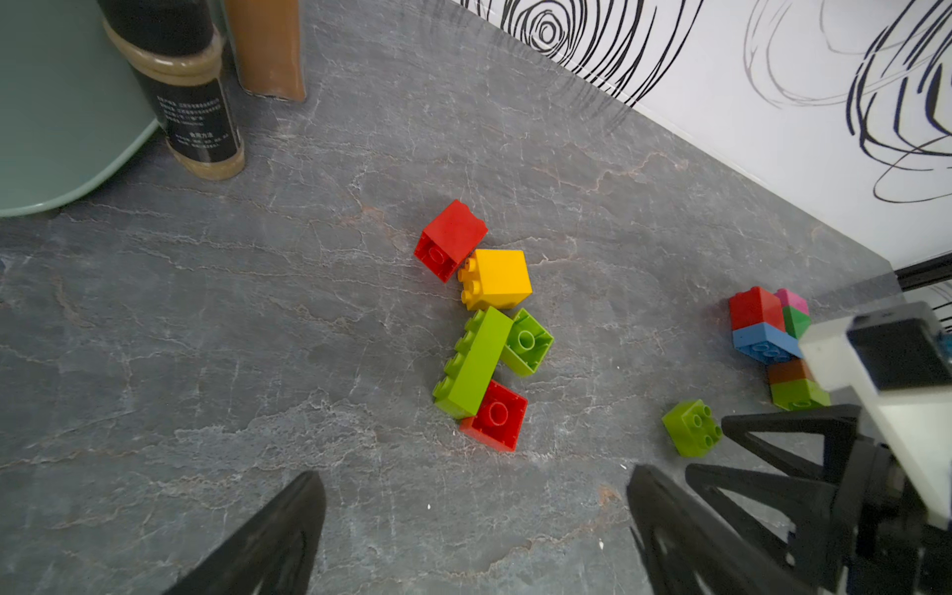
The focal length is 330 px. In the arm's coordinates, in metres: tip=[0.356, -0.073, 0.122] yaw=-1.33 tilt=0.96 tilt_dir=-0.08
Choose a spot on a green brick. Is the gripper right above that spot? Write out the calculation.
Green brick: pixel (461, 389)
Going straight down, the gripper lands at: (391, 472)
Gap right in the image ≈ 0.030 m
Gap up in the image ≈ 0.041 m
Image right, in the arm's axes = (cos(yaw), sin(yaw)) = (cos(-1.33), sin(-1.33)) = (0.238, -0.971)
Image up, in the arm's axes = (-sin(yaw), cos(yaw)) = (0.971, 0.238)
Move = gap right × image right + gap up × image up = 0.030 × (0.238, -0.971) + 0.041 × (0.971, 0.238) = (0.047, -0.019) m
Goal = tip + move = (0.356, -0.073) + (0.047, -0.019) = (0.403, -0.092) m
Length of the move = √(0.047² + (-0.019)²) = 0.051 m
Lined up (within 0.02 m)? 0.051 ≥ 0.02, so no
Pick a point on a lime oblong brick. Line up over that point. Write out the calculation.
Lime oblong brick: pixel (695, 432)
Going straight down, the gripper lands at: (391, 472)
Gap right in the image ≈ 0.233 m
Gap up in the image ≈ 0.024 m
Image right, in the arm's axes = (cos(yaw), sin(yaw)) = (cos(-1.33), sin(-1.33)) = (0.238, -0.971)
Image up, in the arm's axes = (-sin(yaw), cos(yaw)) = (0.971, 0.238)
Move = gap right × image right + gap up × image up = 0.233 × (0.238, -0.971) + 0.024 × (0.971, 0.238) = (0.079, -0.221) m
Goal = tip + move = (0.356, -0.073) + (0.079, -0.221) = (0.435, -0.294) m
Length of the move = √(0.079² + (-0.221)²) = 0.235 m
Lined up to begin with (within 0.02 m)? 0.235 ≥ 0.02, so no
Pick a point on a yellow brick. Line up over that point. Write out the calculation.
Yellow brick: pixel (494, 273)
Going straight down, the gripper lands at: (391, 472)
Gap right in the image ≈ 0.052 m
Gap up in the image ≈ 0.116 m
Image right, in the arm's axes = (cos(yaw), sin(yaw)) = (cos(-1.33), sin(-1.33)) = (0.238, -0.971)
Image up, in the arm's axes = (-sin(yaw), cos(yaw)) = (0.971, 0.238)
Move = gap right × image right + gap up × image up = 0.052 × (0.238, -0.971) + 0.116 × (0.971, 0.238) = (0.125, -0.023) m
Goal = tip + move = (0.356, -0.073) + (0.125, -0.023) = (0.481, -0.096) m
Length of the move = √(0.125² + (-0.023)²) = 0.127 m
Lined up to begin with (within 0.02 m)? 0.127 ≥ 0.02, so no
